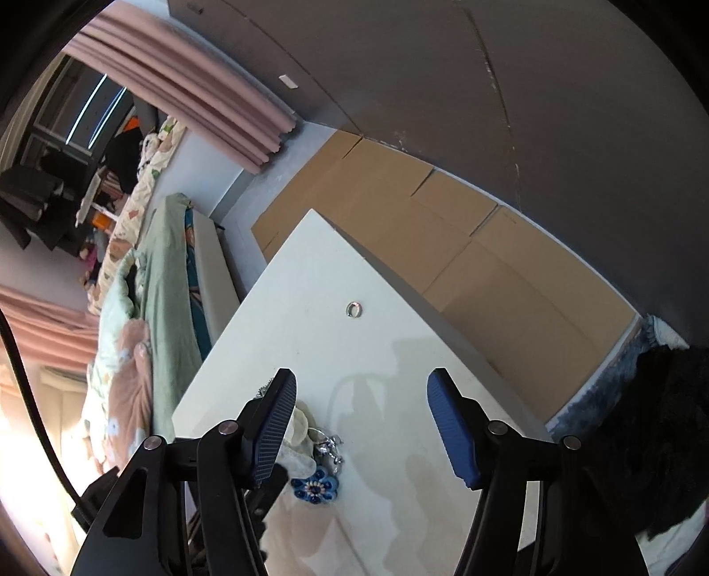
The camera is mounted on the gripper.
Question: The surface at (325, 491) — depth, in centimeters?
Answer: 18.1

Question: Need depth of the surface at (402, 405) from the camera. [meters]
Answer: 0.178

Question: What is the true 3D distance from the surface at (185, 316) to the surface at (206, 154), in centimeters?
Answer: 113.9

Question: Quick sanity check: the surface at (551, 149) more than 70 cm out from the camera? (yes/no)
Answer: no

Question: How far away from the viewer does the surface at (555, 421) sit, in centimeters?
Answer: 42.0

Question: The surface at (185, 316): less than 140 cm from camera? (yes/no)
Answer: yes

